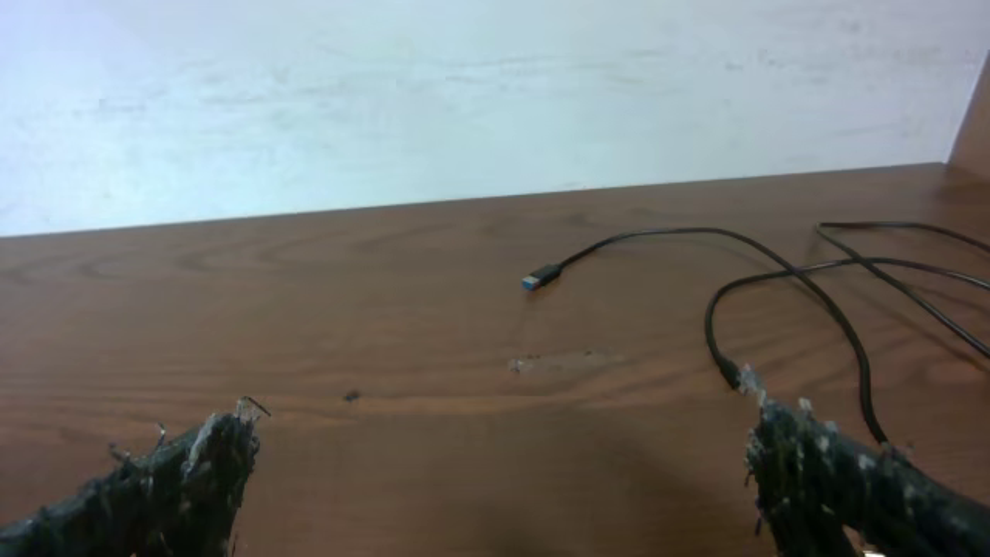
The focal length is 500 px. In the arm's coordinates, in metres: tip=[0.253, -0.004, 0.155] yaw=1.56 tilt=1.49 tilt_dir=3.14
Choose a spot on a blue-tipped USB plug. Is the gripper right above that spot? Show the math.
Blue-tipped USB plug: at (545, 276)
Where the gripper would land: below the image
Gap right in the image: about 0.032 m
Gap up in the image: about 0.321 m
Image right, in the arm's axes = (cos(yaw), sin(yaw)) = (cos(1.56), sin(1.56)) = (0.011, 1.000)
Image up, in the arm's axes = (-sin(yaw), cos(yaw)) = (-1.000, 0.011)
Move = gap right * image right + gap up * image up = 0.032 * (0.011, 1.000) + 0.321 * (-1.000, 0.011) = (-0.321, 0.036) m
New position = tip + move = (0.253, -0.004) + (-0.321, 0.036) = (-0.068, 0.032) m
Distance to move = sqrt((-0.321)^2 + 0.036^2) = 0.323 m
Lined up (within 0.02 m)? 0.323 >= 0.02, so no
